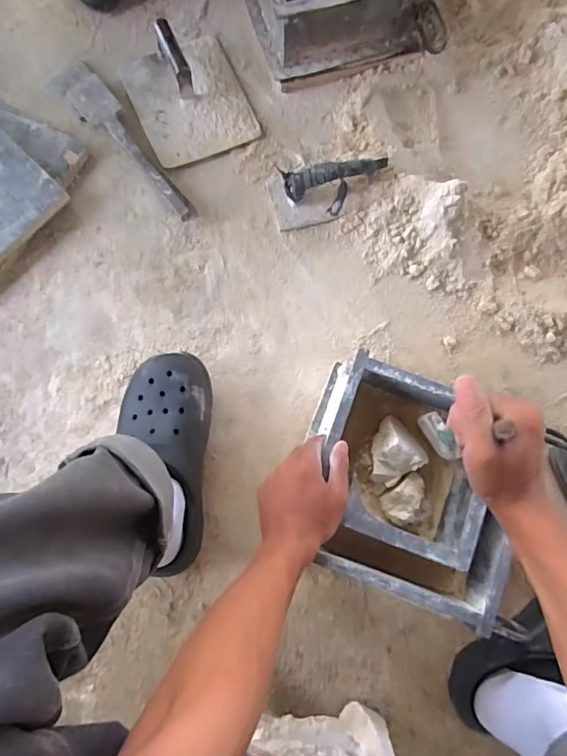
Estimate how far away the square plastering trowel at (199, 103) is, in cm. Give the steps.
Edges: (157, 18), (222, 154)
Actual size ≈ 23.0 cm
Apparent size = √((222 - 157)² + (154 - 18)²) = 151 px
Focal length ≈ 490 px
Distance = focal length · actual size / apparent size = 490 · 23.0 / 151 = 74.6 cm
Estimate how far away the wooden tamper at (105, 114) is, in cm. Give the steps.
Edges: (65, 69), (192, 214)
Actual size ≈ 28.9 cm
Apparent size = √((192 - 65)² + (214 - 69)²) = 193 px
Distance = focal length · actual size / apparent size = 490 · 28.9 / 193 = 73.4 cm
